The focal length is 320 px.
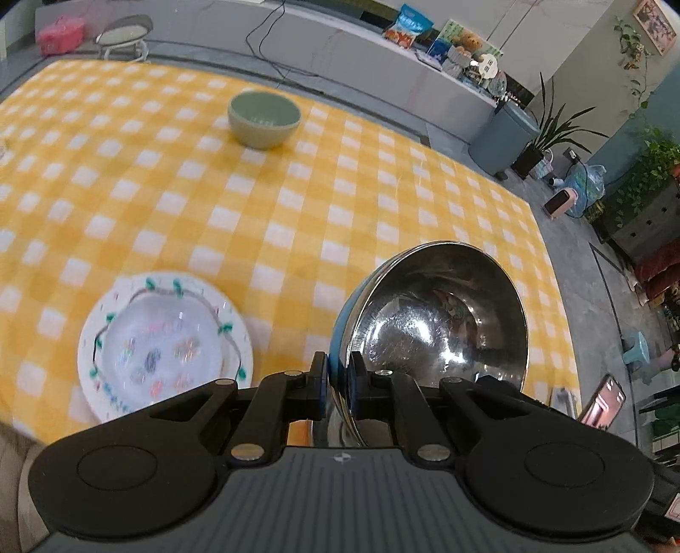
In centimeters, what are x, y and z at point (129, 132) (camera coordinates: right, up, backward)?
(-28.1, 20.2, -31.6)

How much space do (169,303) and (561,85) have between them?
7.443ft

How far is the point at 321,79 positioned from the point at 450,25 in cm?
80.6

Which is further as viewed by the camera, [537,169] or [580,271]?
[537,169]

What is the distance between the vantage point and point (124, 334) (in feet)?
0.670

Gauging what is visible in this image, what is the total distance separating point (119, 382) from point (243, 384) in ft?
0.327

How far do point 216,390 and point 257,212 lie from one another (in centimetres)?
27.3

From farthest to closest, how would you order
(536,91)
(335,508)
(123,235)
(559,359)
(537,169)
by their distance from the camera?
(537,169)
(536,91)
(559,359)
(123,235)
(335,508)

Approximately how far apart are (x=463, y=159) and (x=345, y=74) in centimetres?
76.5

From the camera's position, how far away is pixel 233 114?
0.322 metres

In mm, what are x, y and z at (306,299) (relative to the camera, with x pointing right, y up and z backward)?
(-33, -14, -304)

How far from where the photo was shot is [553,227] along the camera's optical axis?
162.2 cm

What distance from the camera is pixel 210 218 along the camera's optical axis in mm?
305

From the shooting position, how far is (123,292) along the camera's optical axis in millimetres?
217

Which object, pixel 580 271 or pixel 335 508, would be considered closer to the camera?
pixel 335 508

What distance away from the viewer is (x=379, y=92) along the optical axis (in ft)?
4.797

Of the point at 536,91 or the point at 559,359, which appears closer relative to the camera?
the point at 559,359

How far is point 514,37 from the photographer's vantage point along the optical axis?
1191mm

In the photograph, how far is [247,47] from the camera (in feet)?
4.085

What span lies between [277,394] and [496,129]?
175.9 centimetres

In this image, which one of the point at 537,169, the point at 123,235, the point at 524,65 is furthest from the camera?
the point at 537,169

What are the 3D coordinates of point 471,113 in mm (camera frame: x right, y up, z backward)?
(723, 951, -1476)

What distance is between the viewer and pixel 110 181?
27.5 cm
